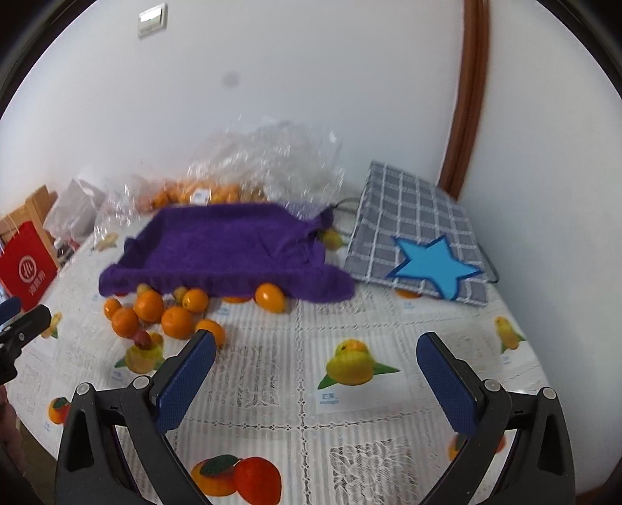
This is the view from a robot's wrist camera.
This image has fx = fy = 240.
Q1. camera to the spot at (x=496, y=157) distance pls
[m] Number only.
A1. 0.400

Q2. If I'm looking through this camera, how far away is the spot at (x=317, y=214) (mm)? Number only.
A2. 405

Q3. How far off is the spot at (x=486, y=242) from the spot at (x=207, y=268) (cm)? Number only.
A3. 60.1

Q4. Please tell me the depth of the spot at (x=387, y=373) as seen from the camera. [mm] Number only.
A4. 231

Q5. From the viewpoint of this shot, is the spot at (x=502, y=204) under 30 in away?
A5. Yes.

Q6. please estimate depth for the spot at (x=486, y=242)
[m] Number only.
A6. 0.475

